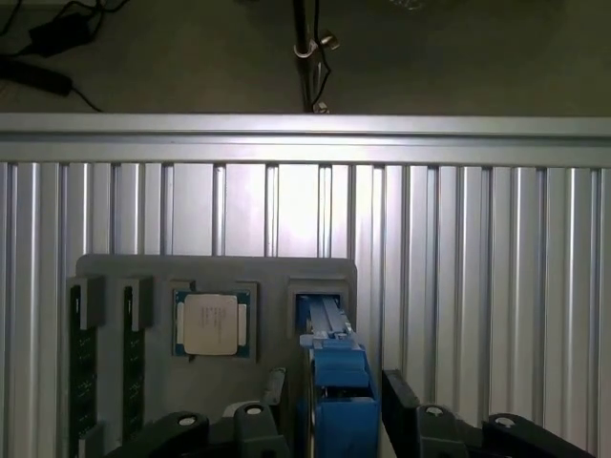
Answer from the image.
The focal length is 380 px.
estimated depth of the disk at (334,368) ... 11.8 centimeters
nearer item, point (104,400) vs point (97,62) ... Point (104,400)
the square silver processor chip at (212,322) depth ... 26.0 centimeters
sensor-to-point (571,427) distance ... 27.3 centimeters
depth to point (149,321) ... 27.0 centimeters
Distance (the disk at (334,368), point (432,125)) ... 21.9 centimeters
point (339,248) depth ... 27.8 centimeters
